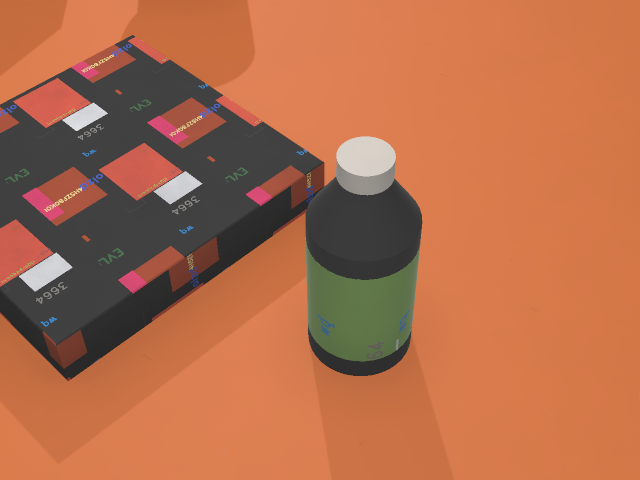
the bottle located at [362, 262] depth (from camera):
19.8 in
camera-to-box located at [131, 198] distance:
24.8 in
the spot at pixel [256, 167] depth (from camera):
25.5 in
the spot at pixel [467, 42] or the spot at pixel [180, 246] in front:
the spot at pixel [180, 246]
range to the spot at pixel [429, 289]:
24.5 in
front-most of the spot at pixel [224, 63], the spot at pixel [7, 153]:
the spot at pixel [7, 153]
